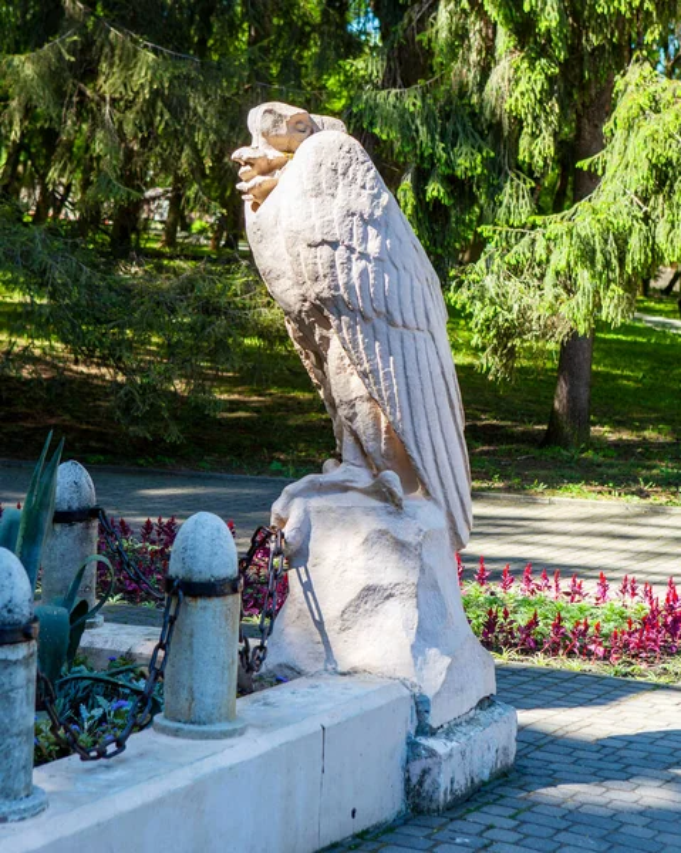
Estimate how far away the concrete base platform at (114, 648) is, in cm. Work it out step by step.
Edge pixels: (80, 642), (154, 649)
Real span ≈ 36.0 cm
Span in pixels = √((154 − 80)² + (649 − 642)²) = 74 px
Focal length ≈ 1200 px
Depth = focal length × real span ÷ span in pixels = 1200 × 36.0 ÷ 74 = 583.8 cm
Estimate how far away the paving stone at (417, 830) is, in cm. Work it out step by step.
Edge pixels: (402, 826), (431, 832)
Real span ≈ 11.7 cm
Span in pixels = √((431 − 402)² + (832 − 826)²) = 30 px
Depth = focal length × real span ÷ span in pixels = 1200 × 11.7 ÷ 30 = 468.0 cm
